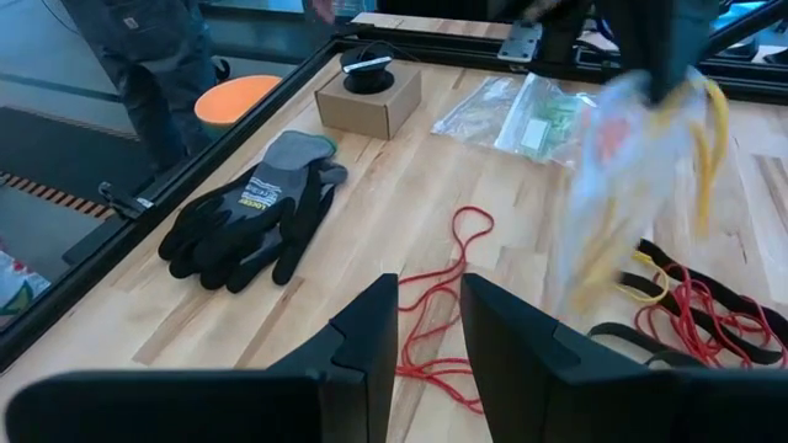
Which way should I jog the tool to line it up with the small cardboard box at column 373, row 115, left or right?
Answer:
Left.
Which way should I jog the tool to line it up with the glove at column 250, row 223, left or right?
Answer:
Left.
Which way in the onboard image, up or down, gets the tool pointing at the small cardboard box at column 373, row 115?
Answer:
Up.
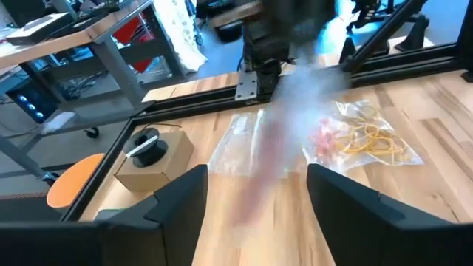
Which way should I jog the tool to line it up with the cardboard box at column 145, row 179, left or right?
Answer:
Left.
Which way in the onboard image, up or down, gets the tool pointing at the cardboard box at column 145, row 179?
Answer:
Down.
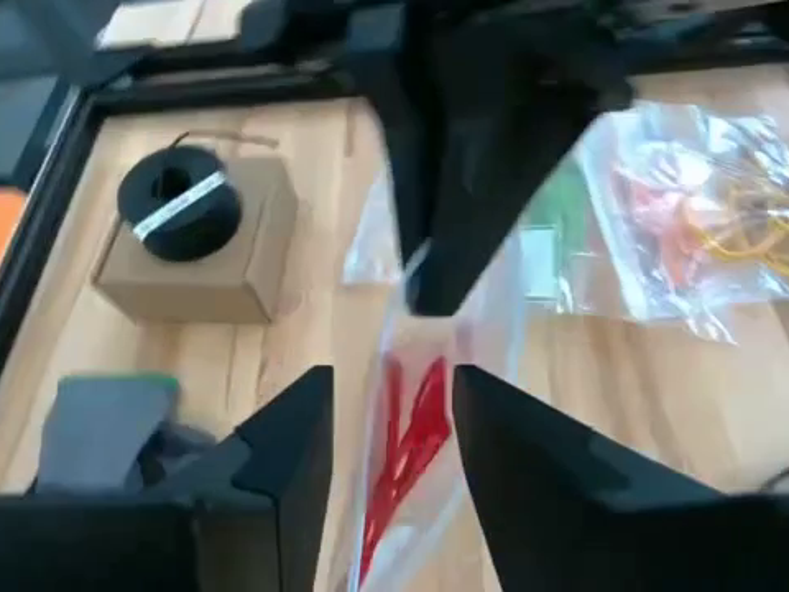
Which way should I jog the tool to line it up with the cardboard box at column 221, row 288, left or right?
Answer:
Left.
